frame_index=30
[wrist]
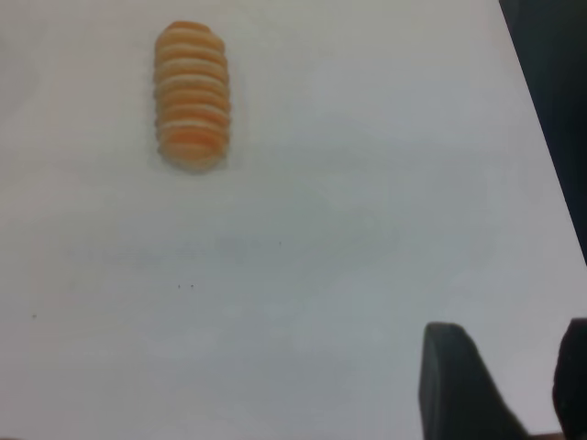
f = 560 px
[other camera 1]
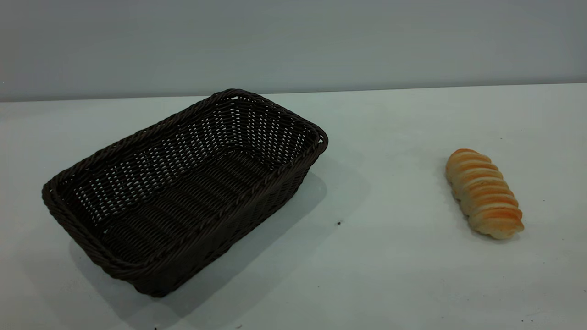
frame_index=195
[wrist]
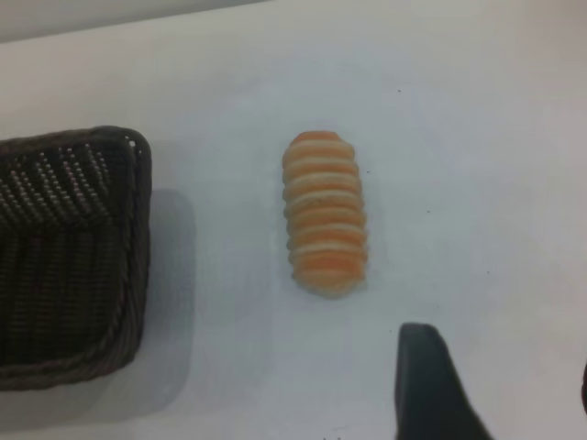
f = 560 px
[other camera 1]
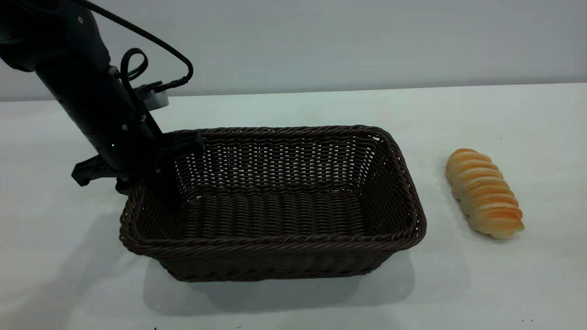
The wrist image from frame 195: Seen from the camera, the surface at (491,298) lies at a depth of 412 millimetres.
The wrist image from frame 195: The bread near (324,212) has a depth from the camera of 425 millimetres.
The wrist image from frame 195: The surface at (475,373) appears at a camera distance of 386 millimetres.
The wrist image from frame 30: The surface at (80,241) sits 444 millimetres from the camera.
